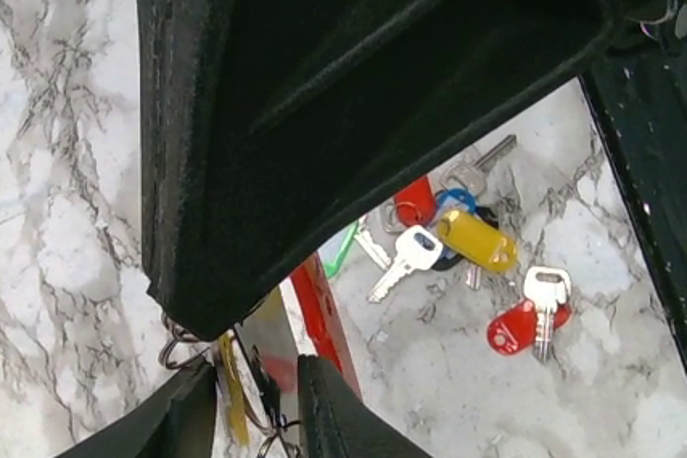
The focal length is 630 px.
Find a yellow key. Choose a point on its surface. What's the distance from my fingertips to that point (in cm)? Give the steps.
Where the fingertips would meet: pixel (256, 369), depth ≈ 14.9 cm
Yellow key: pixel (462, 230), depth ≈ 35.6 cm
Ahead = object depth − fingertip depth = 35.6 − 14.9 = 20.7 cm
Right of the fingertips ≈ 10.6 cm
Down from the fingertips ≈ -5.3 cm
Straight-line distance = √(ahead² + right² + down²) = √(20.7² + 10.6² + (-5.3)²) = 23.9 cm
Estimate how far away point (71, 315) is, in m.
0.396
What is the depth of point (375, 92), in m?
0.094
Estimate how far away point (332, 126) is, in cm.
9.4
